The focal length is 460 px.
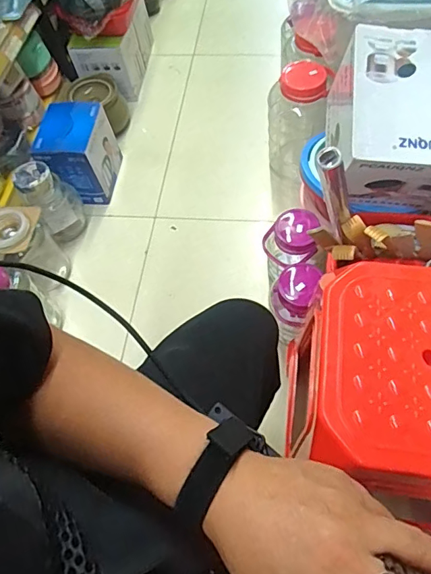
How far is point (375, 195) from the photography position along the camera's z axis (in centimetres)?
98.4

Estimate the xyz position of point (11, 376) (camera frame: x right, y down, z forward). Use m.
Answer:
(-0.138, 0.060, 0.333)

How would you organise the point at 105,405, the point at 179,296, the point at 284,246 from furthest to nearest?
the point at 179,296 > the point at 284,246 > the point at 105,405

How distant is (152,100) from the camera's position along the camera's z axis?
175.2 centimetres

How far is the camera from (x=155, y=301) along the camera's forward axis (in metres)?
1.342

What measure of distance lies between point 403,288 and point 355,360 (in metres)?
0.134

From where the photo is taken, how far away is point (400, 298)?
2.122 ft

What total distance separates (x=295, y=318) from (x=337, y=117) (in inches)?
18.42

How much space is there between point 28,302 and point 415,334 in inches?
19.41

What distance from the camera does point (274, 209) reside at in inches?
56.72

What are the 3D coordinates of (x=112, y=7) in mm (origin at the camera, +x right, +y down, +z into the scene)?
(-332, -897, 1433)

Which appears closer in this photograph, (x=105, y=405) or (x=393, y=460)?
(x=105, y=405)

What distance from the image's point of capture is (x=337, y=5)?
96.7 centimetres

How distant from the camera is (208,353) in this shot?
0.638m

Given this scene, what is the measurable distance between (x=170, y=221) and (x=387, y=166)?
794mm

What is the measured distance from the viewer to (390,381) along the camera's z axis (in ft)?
1.941

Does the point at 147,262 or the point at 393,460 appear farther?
the point at 147,262

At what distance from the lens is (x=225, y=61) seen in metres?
1.819

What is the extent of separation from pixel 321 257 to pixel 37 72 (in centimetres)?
108.7

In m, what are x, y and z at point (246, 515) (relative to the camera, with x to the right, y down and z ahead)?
(0.019, 0.137, 0.293)

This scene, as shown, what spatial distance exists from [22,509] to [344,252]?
66.6 cm

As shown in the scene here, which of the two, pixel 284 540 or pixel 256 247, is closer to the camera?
pixel 284 540

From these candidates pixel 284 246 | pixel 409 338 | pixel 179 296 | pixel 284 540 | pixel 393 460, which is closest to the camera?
pixel 284 540
